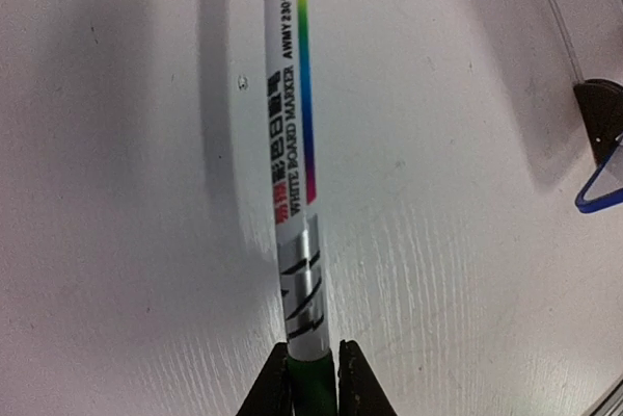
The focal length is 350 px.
> Aligning with the marker. Lateral correction? Vertical correction? Give it in millimeters. Number only. Positive means right and up.
[-7, 90]
> What's the remaining forward stroke to the marker? Give it in millimeters. Number only.
10
